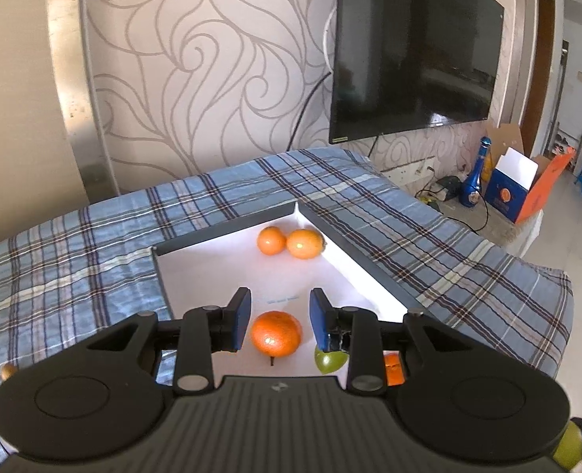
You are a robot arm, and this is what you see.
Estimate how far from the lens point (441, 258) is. Point (441, 258) sits about 32.5 cm away.
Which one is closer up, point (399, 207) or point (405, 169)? Point (399, 207) is in front.
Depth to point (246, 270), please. Around 30.2 cm.
